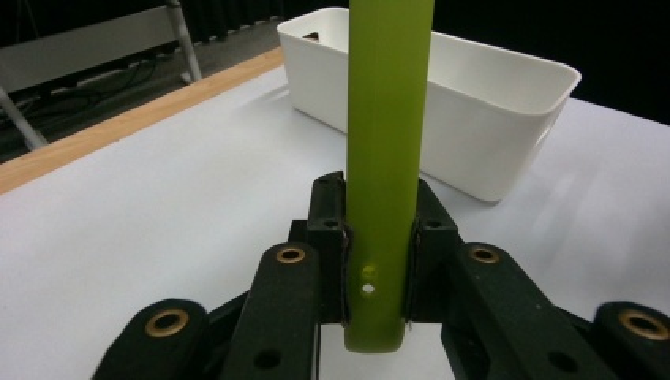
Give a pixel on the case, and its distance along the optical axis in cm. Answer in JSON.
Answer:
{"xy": [474, 119], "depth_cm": 25.2}

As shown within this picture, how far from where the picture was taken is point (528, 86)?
0.992ft

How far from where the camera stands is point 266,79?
481mm

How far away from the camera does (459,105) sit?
0.836 feet

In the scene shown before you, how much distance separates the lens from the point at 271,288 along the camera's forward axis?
0.063 m

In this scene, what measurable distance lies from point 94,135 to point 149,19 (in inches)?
55.82

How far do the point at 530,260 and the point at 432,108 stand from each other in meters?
0.137

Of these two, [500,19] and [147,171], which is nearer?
[147,171]

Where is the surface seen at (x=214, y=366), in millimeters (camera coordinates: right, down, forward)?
(-21, 31, 60)

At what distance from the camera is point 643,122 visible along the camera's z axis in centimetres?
38.2

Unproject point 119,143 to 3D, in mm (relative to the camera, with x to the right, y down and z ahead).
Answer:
(-240, -53, 379)

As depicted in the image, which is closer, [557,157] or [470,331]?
[470,331]

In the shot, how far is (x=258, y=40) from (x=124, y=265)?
2328 millimetres

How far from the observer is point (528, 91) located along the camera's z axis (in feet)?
0.997

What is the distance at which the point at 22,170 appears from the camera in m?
0.367

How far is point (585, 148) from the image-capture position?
13.80 inches

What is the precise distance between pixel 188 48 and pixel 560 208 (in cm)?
180.1

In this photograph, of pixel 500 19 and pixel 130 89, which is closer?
pixel 500 19
